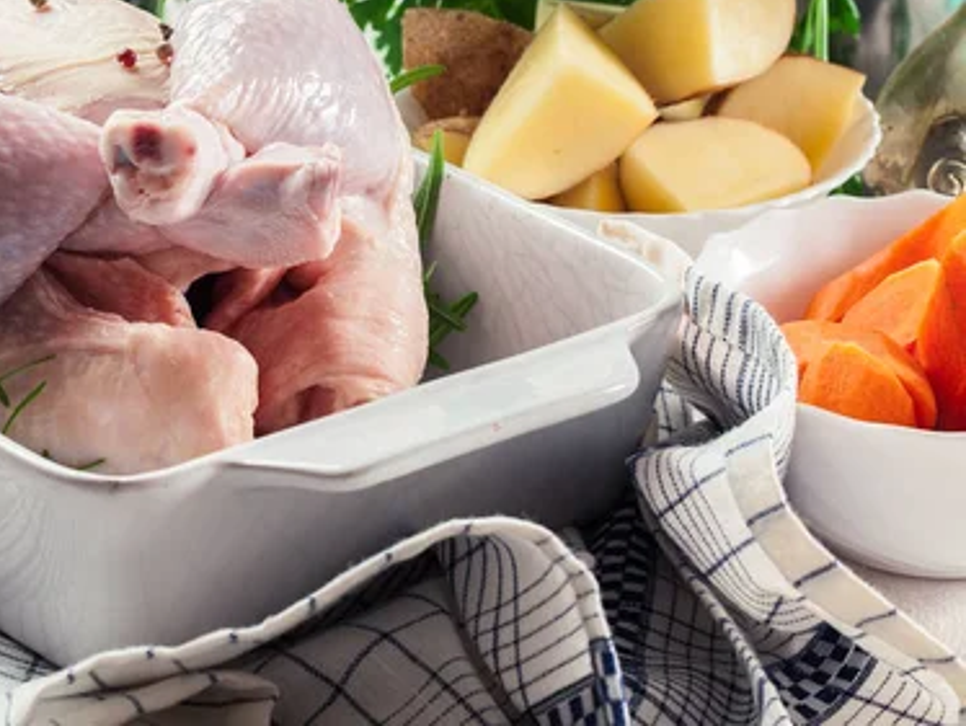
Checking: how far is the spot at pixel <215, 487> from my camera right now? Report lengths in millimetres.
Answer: The camera is 900 mm from the spot at pixel <215, 487>.
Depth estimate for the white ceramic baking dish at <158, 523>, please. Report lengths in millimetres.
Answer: 902 mm, roughly.
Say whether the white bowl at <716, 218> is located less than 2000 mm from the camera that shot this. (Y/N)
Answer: Y.
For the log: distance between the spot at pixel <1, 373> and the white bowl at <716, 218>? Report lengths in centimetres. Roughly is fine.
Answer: Approximately 25 cm.
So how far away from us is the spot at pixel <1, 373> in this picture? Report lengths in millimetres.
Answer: I'd estimate 948 mm.
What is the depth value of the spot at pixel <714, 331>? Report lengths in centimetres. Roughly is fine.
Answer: 100 cm, roughly.
